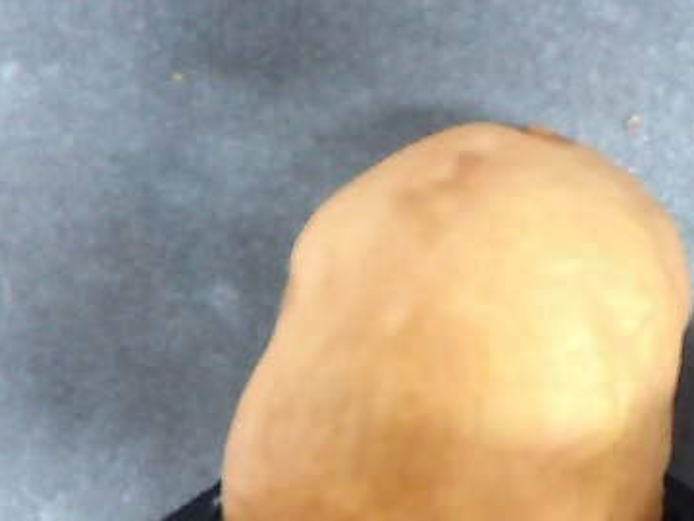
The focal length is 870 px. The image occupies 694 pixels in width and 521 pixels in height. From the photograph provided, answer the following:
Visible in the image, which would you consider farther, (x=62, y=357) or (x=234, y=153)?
(x=62, y=357)

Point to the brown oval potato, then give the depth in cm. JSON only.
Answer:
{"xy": [455, 458], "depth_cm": 9.0}

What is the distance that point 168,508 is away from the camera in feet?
0.656

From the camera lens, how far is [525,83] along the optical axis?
0.153 m

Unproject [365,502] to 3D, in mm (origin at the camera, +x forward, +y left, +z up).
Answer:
(93, -2, -26)

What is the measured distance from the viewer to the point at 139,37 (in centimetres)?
19.4

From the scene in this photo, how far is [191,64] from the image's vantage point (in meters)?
0.188

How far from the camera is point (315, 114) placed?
17.4 centimetres

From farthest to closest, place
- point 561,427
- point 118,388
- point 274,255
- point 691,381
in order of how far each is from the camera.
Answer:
point 118,388 → point 274,255 → point 691,381 → point 561,427

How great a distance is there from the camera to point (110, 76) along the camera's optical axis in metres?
0.199

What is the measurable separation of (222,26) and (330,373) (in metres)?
0.106

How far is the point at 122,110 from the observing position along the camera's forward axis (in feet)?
0.649

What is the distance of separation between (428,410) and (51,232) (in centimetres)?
14.3

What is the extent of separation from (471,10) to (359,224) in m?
0.068

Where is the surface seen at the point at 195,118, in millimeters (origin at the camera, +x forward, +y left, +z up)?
(188, 31, 29)

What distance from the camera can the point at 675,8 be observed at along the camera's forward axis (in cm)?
13.9

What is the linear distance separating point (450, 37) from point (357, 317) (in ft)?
0.255

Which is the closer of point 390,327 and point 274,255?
point 390,327
